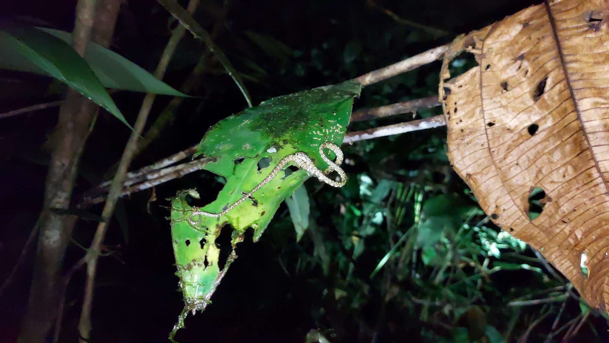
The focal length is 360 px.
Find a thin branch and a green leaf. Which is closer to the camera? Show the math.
Thin branch: pixel (189, 167), depth: about 46.1 cm
Green leaf: pixel (244, 174), depth: about 38.6 cm
Depths: 38.6 < 46.1
Closer: green leaf
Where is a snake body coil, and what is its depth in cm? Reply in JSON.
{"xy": [302, 164], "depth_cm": 36.6}
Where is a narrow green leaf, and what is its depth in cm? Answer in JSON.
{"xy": [118, 69], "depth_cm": 45.6}
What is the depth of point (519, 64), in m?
0.33
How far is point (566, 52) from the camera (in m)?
0.32
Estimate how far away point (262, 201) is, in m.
0.40
